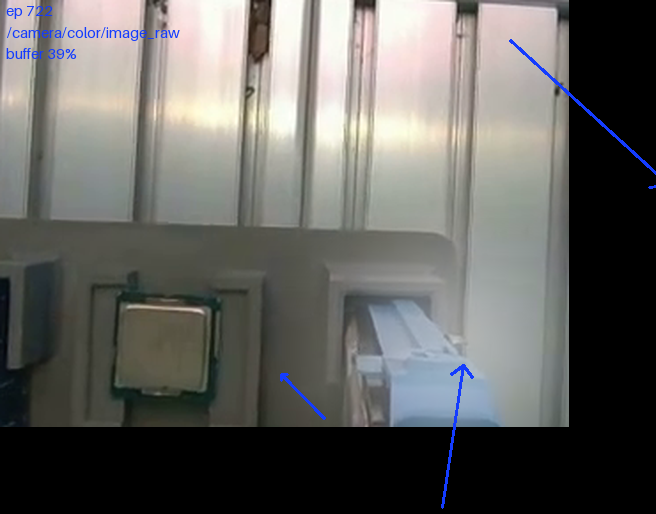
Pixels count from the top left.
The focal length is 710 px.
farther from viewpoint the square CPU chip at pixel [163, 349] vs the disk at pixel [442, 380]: square CPU chip
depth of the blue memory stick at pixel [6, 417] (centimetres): 26
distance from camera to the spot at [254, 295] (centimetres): 25
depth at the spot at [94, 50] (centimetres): 28
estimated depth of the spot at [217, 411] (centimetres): 26
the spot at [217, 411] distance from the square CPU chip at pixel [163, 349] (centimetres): 3
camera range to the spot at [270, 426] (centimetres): 26
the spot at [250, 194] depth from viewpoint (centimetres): 27
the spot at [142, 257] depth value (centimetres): 26
